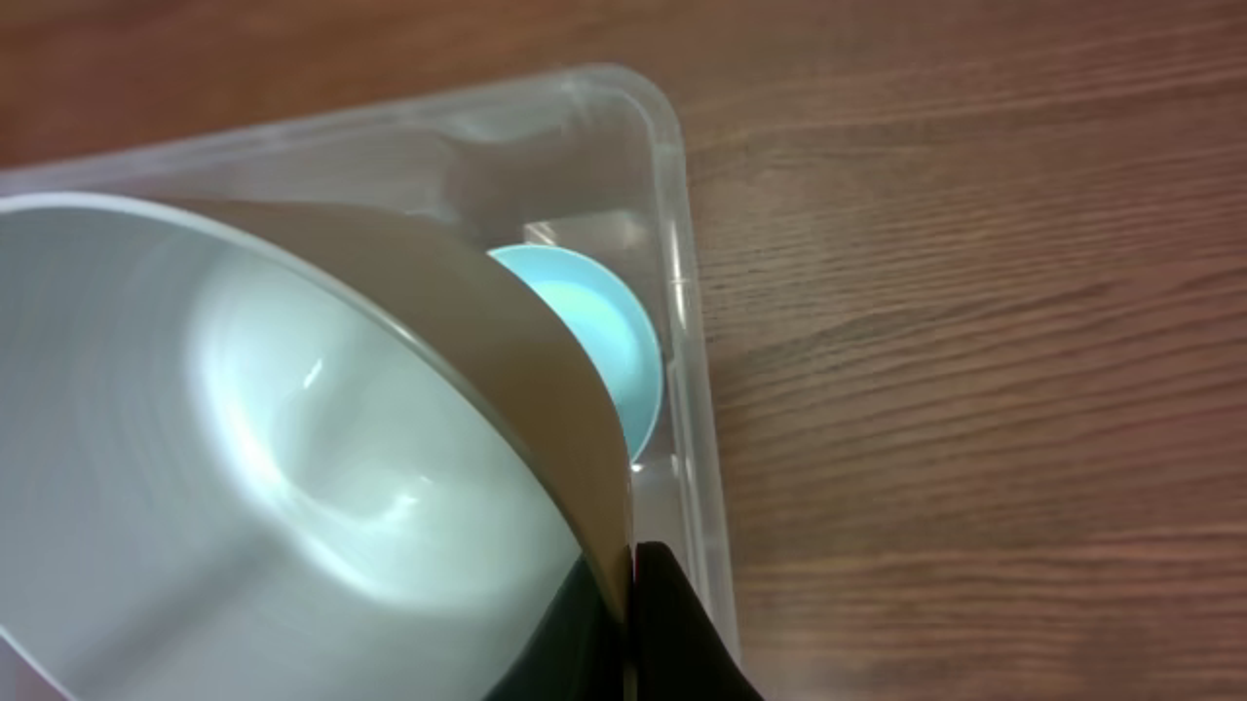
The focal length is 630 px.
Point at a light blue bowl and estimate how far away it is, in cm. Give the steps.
Position in the image: (581, 291)
Edge pixels: (542, 246), (658, 412)
Span in the image = √((658 − 542)² + (412 − 246)²) = 203 px
Real span ≈ 9.1 cm
Distance = focal length × real span ÷ span in the image = 630 × 9.1 ÷ 203 = 28.2 cm
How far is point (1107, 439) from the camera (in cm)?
30.0
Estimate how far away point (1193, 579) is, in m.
0.294
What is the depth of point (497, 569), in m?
0.130
